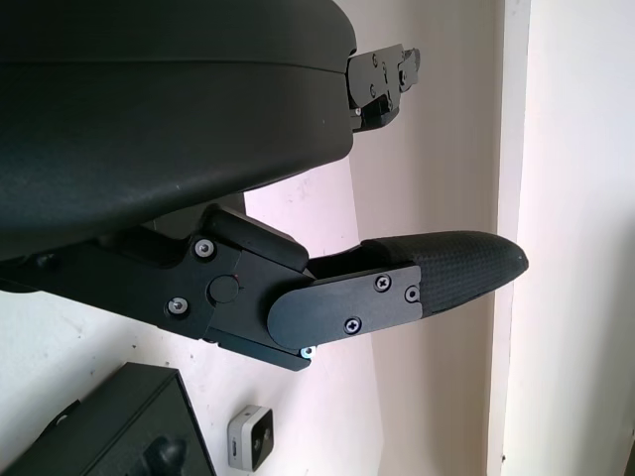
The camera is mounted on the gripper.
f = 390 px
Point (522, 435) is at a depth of 491 millimetres.
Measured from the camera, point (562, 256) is 390 millimetres away.
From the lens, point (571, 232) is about 380 millimetres away.
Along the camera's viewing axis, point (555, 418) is 477 millimetres out.
